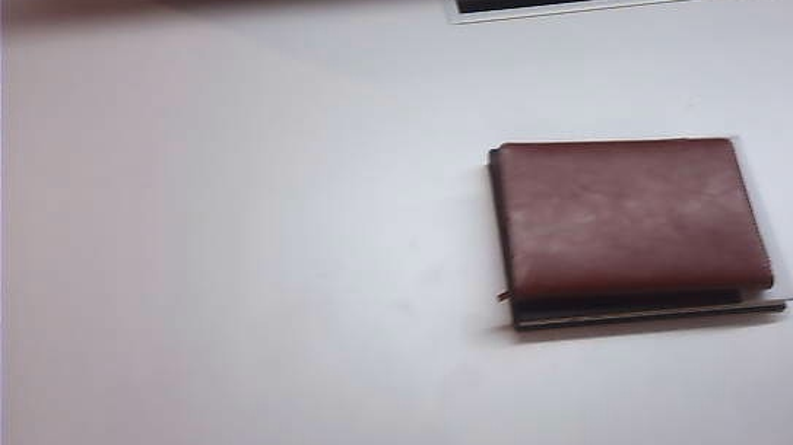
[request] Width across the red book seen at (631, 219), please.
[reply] 22.3 cm.
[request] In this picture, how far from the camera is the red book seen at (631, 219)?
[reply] 57.0 cm.
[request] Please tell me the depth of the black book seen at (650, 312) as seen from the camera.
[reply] 56.1 cm.
